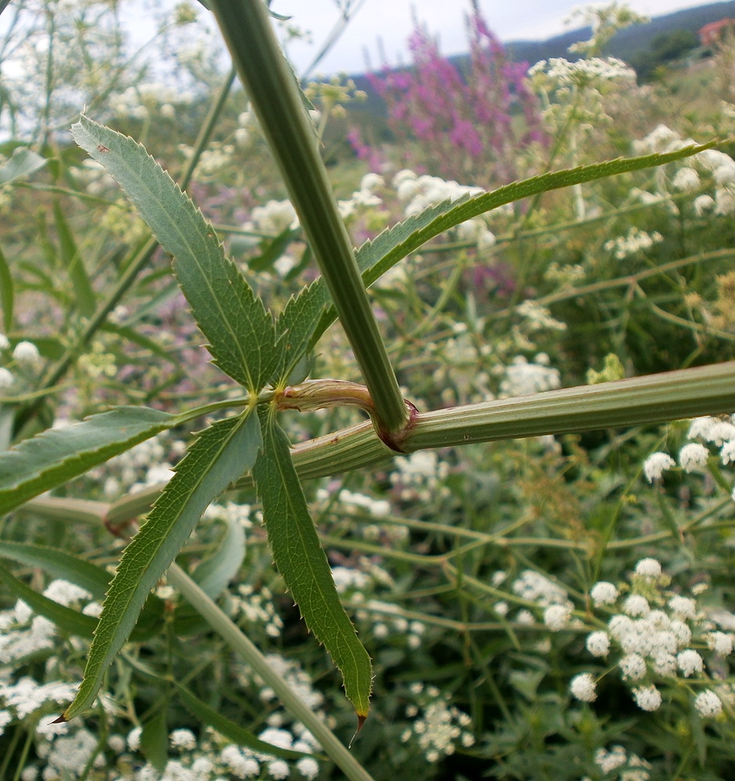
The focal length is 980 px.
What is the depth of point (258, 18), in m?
0.184
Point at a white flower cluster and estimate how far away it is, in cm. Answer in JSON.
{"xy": [652, 640], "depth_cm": 38.8}
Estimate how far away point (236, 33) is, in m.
0.184
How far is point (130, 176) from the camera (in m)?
0.257
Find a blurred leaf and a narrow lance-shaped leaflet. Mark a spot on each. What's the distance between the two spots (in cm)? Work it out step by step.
Blurred leaf: pixel (476, 207), depth ≈ 24.7 cm
Narrow lance-shaped leaflet: pixel (308, 563), depth ≈ 25.5 cm
Difference across the image ≈ 10.0 cm
Depth difference = 25.5 − 24.7 = 0.8 cm
Distance = √(difference across the image² + depth difference²) = √(10.0² + 0.8²) = 10.0 cm
